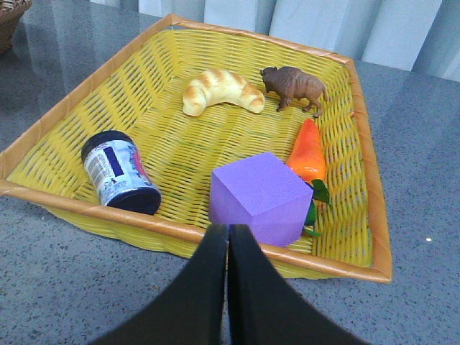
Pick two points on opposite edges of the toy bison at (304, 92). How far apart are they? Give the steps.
True size ≈ 8.2 cm
Edge pixels: (265, 85), (326, 96)
Size in the image = √((326 - 265)² + (96 - 85)²) = 62 px
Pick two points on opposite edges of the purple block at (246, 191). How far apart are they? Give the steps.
True size ≈ 8.3 cm
Edge pixels: (211, 181), (308, 210)
Size in the image = √((308 - 211)² + (210 - 181)²) = 101 px
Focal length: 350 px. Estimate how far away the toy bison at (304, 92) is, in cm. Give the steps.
Distance = focal length × true size / size in the image = 350 × 8.2 / 62 = 46.3 cm
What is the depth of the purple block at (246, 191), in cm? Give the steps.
Distance = focal length × true size / size in the image = 350 × 8.3 / 101 = 28.8 cm
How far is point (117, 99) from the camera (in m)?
0.39
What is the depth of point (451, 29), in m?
0.63
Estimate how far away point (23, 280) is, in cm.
26.8
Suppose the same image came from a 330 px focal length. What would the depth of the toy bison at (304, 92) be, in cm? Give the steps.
Distance = focal length × true size / size in the image = 330 × 8.2 / 62 = 43.6 cm
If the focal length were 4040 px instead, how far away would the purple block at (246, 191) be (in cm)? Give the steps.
Distance = focal length × true size / size in the image = 4040 × 8.3 / 101 = 332.0 cm
